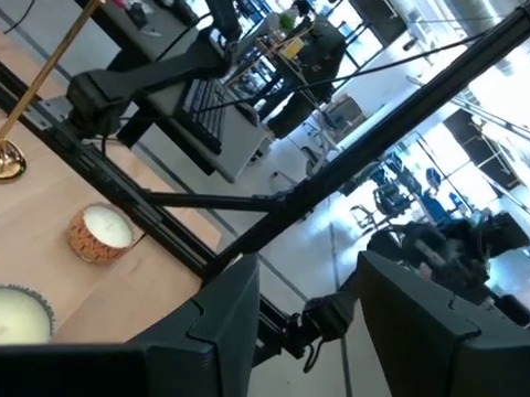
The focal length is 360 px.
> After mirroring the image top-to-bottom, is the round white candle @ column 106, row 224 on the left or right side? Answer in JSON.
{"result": "left"}
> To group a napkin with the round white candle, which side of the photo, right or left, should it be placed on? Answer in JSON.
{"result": "left"}
